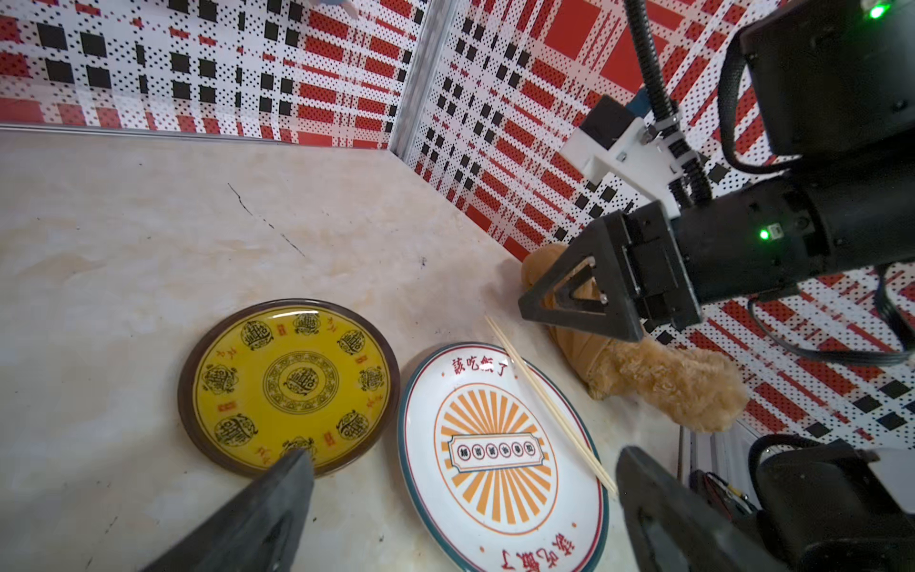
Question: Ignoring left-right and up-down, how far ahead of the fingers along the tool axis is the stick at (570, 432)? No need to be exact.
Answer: 16 cm

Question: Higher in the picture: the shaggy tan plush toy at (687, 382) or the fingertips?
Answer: The shaggy tan plush toy at (687, 382)

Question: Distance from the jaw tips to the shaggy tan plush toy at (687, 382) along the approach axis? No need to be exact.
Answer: 18 cm

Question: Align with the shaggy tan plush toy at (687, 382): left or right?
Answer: Right

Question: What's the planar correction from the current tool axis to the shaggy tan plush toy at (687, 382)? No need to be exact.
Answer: Right: 23 cm, down: 14 cm

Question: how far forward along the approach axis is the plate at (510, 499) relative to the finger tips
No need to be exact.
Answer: 10 cm

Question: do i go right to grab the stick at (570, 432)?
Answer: Yes

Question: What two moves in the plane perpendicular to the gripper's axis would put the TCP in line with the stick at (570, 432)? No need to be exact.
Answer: Right: 11 cm, down: 18 cm

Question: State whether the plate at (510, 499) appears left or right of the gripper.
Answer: Right

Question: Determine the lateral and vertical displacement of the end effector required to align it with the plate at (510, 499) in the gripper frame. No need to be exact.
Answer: Right: 4 cm, down: 18 cm

